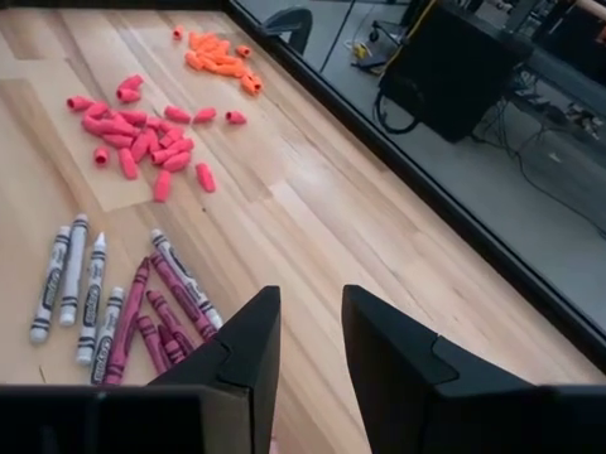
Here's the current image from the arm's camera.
<question>Quick check: is the pink crayon at (x=125, y=325) more than 3 inches away from the fingertips on the gripper, as the crow flies?
A) No
B) Yes</question>
<answer>B)</answer>
<question>The location of the pink-tipped crayon at (x=157, y=300): how do I move the pink crayon at (x=125, y=325) there, using the camera's left/right, up/down and forward/back?</question>
<answer>Right: 0.5 inches, up: 0.5 inches, forward: 0.7 inches.</answer>
